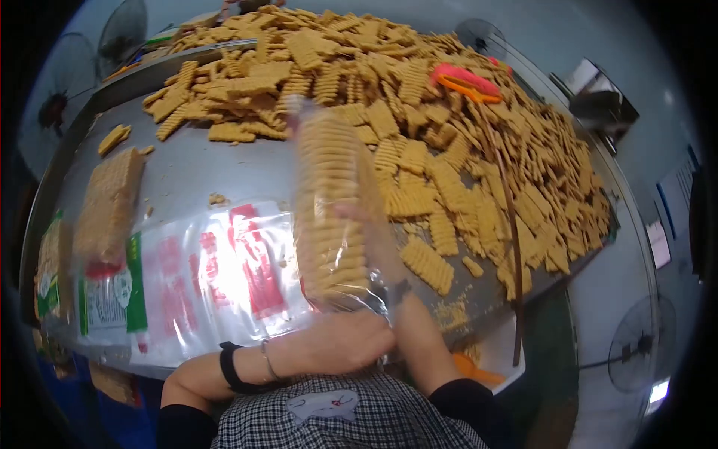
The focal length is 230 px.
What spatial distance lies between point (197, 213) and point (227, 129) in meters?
0.29

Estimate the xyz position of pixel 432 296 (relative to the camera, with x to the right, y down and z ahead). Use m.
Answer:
(0.186, 0.179, 0.526)

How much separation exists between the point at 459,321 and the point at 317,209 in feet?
1.46

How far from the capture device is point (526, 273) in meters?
0.60

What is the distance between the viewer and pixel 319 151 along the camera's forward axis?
35.9 centimetres

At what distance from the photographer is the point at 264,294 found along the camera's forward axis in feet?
1.44

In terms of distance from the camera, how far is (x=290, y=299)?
0.44 metres

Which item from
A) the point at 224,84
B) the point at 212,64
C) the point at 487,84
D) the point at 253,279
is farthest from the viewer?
the point at 487,84

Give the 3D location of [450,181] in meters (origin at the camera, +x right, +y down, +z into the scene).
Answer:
(0.275, -0.126, 0.636)

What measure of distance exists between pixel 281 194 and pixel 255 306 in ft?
0.89

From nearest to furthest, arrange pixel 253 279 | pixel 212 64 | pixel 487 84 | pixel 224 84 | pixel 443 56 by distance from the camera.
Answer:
pixel 253 279 → pixel 224 84 → pixel 212 64 → pixel 487 84 → pixel 443 56

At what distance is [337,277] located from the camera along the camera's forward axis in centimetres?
30.8

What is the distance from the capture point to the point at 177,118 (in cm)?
57.5

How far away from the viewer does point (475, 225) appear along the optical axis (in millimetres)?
631

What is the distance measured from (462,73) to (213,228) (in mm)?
947

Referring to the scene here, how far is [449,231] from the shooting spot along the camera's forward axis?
0.61 meters

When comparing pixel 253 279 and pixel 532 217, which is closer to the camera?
pixel 253 279

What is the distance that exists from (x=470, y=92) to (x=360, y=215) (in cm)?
70.9

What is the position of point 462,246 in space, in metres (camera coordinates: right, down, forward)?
(0.307, 0.067, 0.623)

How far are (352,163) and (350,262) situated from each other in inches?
6.65

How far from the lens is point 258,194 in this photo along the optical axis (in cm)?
54.1

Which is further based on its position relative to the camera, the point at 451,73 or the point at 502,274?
the point at 451,73
